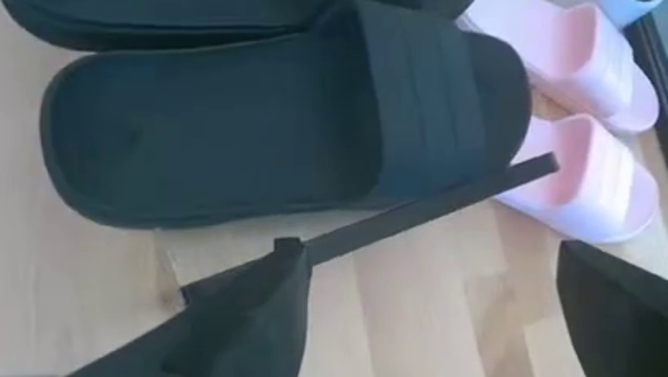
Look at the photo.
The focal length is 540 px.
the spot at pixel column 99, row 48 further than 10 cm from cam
Yep.

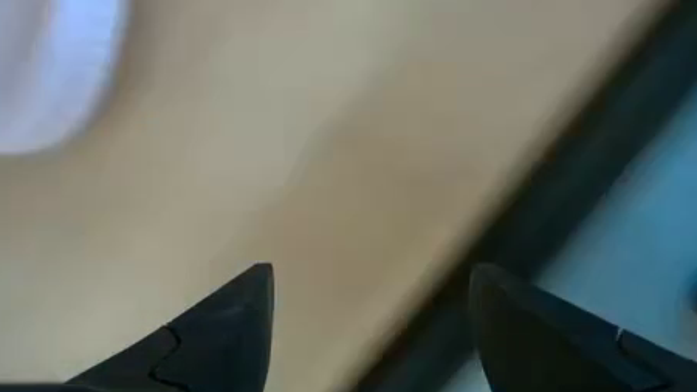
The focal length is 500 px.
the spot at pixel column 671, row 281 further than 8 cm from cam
Yep.

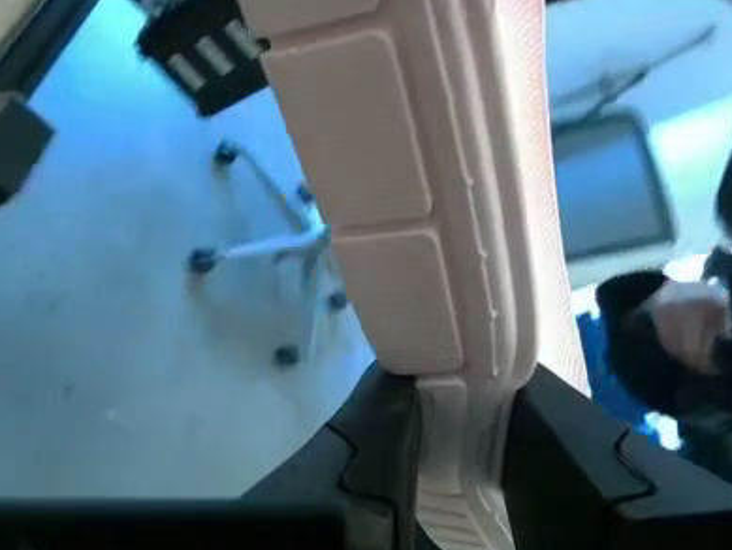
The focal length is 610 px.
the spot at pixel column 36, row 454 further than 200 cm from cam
Nope.

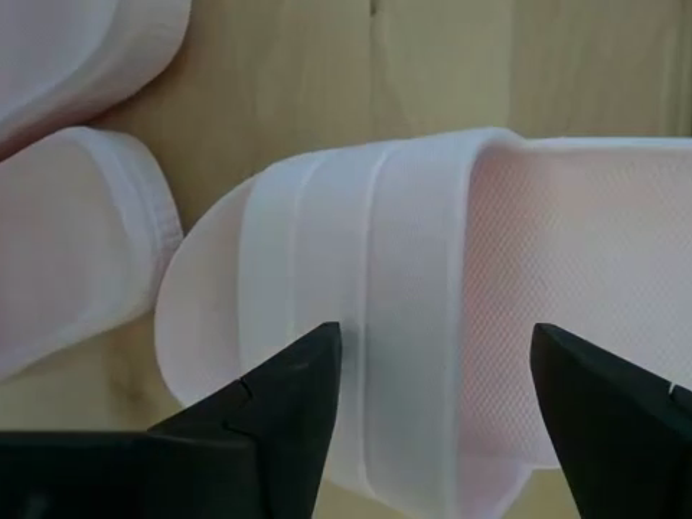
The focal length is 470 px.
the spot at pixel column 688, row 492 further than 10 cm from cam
Nope.

